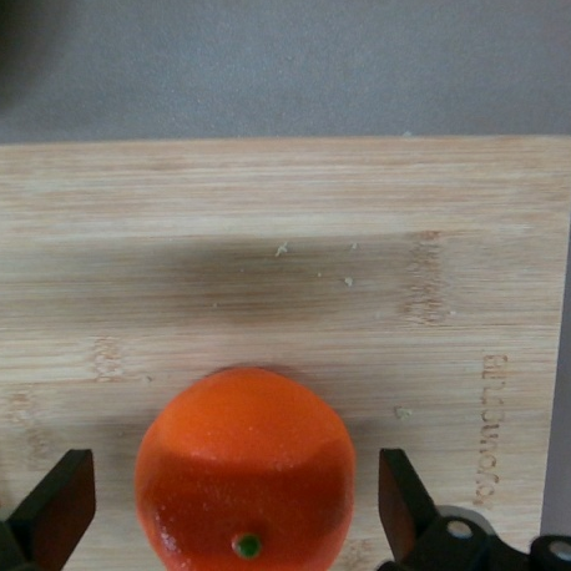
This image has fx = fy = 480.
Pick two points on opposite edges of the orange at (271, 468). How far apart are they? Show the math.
True span ≈ 7.2 cm
Opposite edges: (135, 468), (354, 468)
Apparent span = 354 − 135 = 219 px
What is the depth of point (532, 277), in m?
0.185
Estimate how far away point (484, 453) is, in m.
0.199
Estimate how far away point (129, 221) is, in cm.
17.7
